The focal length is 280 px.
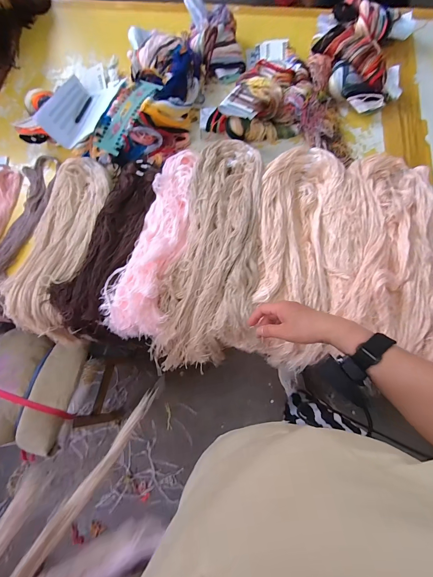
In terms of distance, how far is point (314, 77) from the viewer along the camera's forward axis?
0.85 meters

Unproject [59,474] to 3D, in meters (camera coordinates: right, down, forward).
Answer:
(-0.608, 0.721, 1.087)

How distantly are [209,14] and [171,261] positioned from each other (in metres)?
0.87

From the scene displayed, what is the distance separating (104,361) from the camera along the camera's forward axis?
107.5 centimetres

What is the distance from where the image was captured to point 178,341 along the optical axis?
2.077ft

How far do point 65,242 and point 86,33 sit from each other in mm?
914

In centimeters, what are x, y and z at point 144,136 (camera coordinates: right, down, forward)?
(-19.6, -41.7, 77.1)

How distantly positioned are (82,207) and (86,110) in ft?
1.16

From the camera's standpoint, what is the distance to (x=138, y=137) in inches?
30.17

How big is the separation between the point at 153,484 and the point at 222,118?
4.341ft

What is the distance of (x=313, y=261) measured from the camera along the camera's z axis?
0.65 meters

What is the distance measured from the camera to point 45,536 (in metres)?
0.42

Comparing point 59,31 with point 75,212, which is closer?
point 75,212

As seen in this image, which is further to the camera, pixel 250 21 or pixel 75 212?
pixel 250 21

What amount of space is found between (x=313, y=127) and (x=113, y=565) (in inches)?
42.50

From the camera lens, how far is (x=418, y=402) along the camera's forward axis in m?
0.32

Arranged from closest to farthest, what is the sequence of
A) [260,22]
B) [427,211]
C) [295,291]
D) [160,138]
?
[295,291] < [427,211] < [160,138] < [260,22]

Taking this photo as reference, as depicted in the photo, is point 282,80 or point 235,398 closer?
point 282,80

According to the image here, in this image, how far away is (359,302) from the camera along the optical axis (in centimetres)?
58.9

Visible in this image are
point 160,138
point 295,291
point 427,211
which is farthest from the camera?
point 160,138

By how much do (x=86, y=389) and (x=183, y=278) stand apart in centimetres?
47.3

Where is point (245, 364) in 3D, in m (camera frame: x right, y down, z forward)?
(0.133, 0.350, 1.288)

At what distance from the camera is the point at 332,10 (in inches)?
37.30
